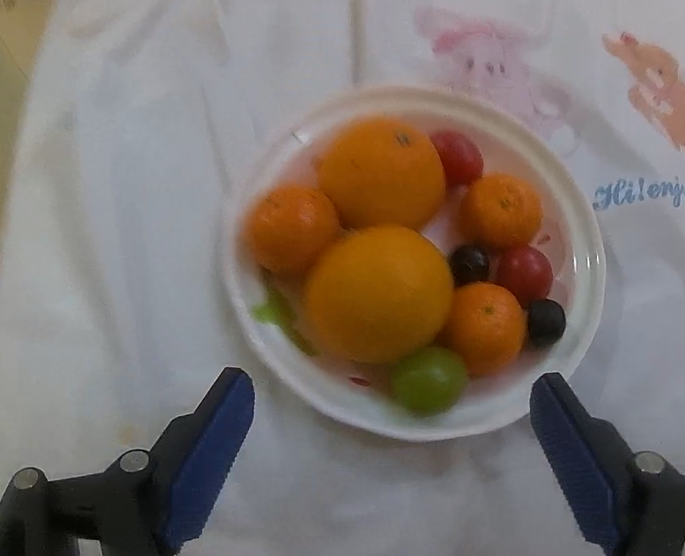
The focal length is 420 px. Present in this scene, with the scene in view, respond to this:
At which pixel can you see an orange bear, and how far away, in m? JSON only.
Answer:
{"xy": [665, 101], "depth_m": 0.251}

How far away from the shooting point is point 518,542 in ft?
0.53

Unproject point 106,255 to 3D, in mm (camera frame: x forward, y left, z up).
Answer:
(186, 118, 10)

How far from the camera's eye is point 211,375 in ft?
0.61

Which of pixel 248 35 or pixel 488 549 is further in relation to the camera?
pixel 248 35

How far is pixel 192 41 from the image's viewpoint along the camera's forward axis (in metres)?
0.25

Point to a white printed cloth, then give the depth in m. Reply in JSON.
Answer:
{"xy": [225, 87], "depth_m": 0.240}

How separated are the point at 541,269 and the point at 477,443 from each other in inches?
3.61

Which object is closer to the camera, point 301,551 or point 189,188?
point 301,551

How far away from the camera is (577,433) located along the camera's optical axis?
7.9cm

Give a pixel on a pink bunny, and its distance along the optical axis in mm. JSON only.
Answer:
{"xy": [491, 63], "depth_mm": 262}

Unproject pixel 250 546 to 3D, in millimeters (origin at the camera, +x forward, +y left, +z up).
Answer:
(159, 45, -120)

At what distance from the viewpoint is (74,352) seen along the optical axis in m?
0.17

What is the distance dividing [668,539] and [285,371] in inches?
5.91

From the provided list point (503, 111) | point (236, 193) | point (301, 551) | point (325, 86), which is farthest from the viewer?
point (325, 86)

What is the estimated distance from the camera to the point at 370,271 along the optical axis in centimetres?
16.1

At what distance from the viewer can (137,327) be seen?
7.12 inches

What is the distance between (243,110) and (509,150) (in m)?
0.16

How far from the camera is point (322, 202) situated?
0.19 metres

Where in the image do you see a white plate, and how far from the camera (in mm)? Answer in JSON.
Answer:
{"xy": [583, 210], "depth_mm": 207}

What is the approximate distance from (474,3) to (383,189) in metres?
0.23
